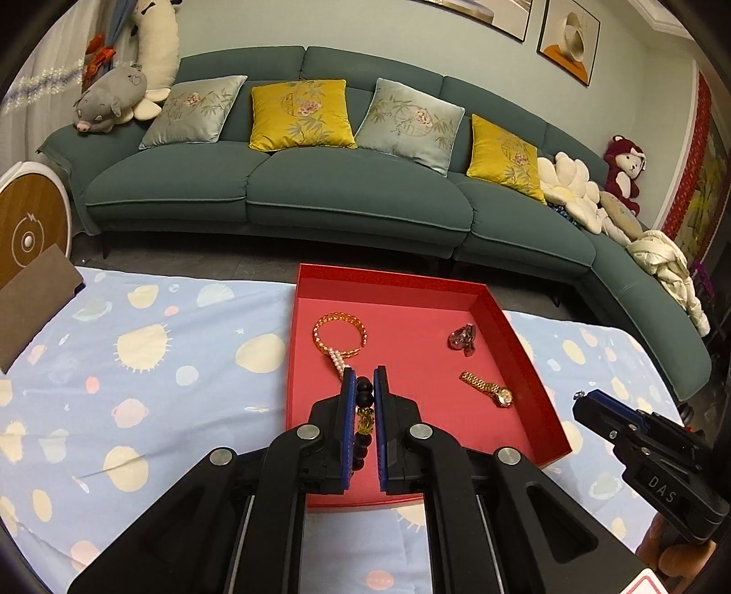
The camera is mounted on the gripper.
camera range to pixel (279, 305) = 31.2 cm
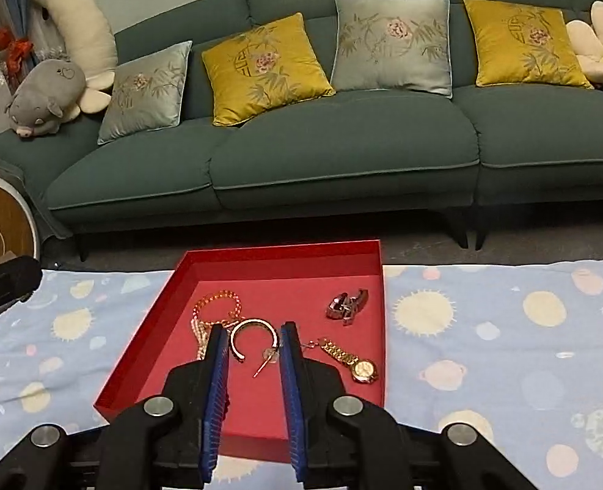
camera range to pixel (133, 442) = 6.2 cm
